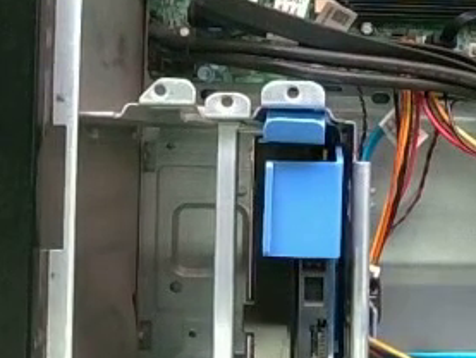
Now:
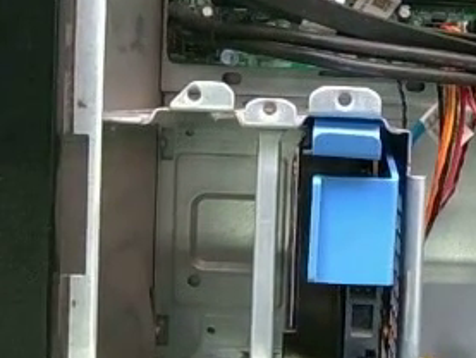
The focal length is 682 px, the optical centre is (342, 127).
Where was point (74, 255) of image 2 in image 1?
[53, 234]
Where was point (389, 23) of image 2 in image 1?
[346, 34]
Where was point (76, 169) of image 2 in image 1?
[55, 156]
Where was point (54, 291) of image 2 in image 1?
[34, 264]
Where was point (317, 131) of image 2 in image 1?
[268, 120]
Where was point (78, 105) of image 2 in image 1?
[56, 100]
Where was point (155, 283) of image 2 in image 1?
[138, 289]
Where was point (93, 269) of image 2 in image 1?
[70, 245]
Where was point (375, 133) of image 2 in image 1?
[320, 121]
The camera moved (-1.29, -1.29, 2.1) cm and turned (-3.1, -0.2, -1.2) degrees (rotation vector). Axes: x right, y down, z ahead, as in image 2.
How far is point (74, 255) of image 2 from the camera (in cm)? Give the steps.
Match in image 1: (53, 234)
Lens distortion: small
With the camera's turn undone = (53, 234) rotated by (3.1, 0.2, 1.2) degrees = (56, 190)
Parallax in y = 190 − 255 = -65 px
Pixels from centre = 190 − 127 = 63 px
Depth = (focal length × move down − pixels from centre × move ahead) ÷ parallax = (682 × (-1.29) − 63 × 2.1) ÷ (-65) = (-879.78 − 132.3) ÷ (-65) = -1012.08 ÷ (-65) = 15.6 cm
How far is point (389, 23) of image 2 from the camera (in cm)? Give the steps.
Match in image 1: (346, 34)
Lens distortion: small
With the camera's turn undone = (346, 34) rotated by (3.1, 0.2, 1.2) degrees = (351, -4)
Parallax in x = 351 − 389 = -38 px
Pixels from centre = 351 − 342 = 9 px
Depth = (focal length × move right − pixels from centre × move ahead) ÷ parallax = (682 × (-1.29) − 9 × 2.1) ÷ (-38) = (-879.78 − 18.9) ÷ (-38) = -898.68 ÷ (-38) = 23.6 cm
